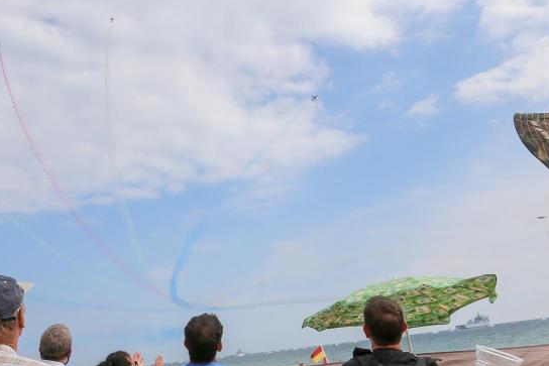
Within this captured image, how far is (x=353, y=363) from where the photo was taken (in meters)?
4.06

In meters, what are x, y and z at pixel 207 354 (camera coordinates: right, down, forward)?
(-0.49, 1.24, 4.62)

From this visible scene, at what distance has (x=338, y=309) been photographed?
43.0ft

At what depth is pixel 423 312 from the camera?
38.8 feet

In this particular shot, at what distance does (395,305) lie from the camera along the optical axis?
4.12 metres

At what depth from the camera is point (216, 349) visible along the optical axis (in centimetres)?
468

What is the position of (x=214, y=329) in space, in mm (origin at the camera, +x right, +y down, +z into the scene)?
(-448, 1065, 4673)

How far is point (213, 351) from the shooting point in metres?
4.65

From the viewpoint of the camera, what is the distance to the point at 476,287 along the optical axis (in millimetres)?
12282

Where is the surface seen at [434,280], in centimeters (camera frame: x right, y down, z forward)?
(299, 187, 1267)

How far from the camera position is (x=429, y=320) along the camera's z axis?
1181 centimetres

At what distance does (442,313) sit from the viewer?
11894mm
